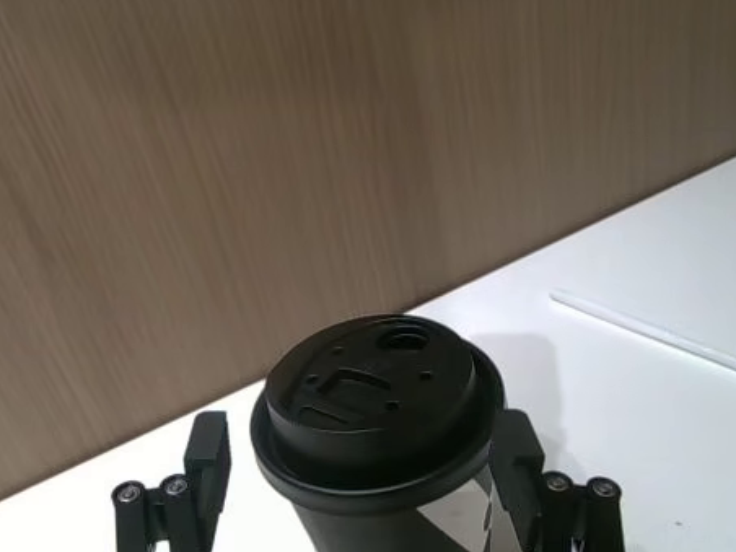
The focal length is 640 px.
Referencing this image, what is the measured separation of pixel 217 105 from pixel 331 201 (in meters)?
0.09

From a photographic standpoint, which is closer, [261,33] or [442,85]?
[261,33]

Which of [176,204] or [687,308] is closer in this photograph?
[176,204]

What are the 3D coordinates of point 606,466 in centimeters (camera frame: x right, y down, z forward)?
(11.1, 8.9, 29.9)

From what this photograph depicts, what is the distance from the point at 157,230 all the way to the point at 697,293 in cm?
32.9

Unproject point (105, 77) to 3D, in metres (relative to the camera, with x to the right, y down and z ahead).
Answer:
(-0.129, -0.097, 0.311)

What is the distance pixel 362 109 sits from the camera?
0.39 meters

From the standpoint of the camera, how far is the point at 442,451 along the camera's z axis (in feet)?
0.63

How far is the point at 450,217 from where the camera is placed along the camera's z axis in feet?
1.46

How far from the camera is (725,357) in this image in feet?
1.15

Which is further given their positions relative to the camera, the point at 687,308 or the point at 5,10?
the point at 687,308

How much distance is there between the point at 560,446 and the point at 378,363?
0.14m

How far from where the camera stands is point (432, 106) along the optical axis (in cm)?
40.8

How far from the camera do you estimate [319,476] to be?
193mm

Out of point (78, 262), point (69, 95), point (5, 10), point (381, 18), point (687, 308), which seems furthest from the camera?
point (687, 308)

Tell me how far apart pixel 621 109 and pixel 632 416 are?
25.8cm

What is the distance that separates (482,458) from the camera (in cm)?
19.5

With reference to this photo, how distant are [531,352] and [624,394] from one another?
61 mm

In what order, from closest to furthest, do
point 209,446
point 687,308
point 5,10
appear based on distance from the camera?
point 209,446
point 5,10
point 687,308

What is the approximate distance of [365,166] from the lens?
1.312 ft

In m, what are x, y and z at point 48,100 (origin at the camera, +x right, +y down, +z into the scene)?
(-0.153, -0.084, 0.301)

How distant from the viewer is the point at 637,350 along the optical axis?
368mm

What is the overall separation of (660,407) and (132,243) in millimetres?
289
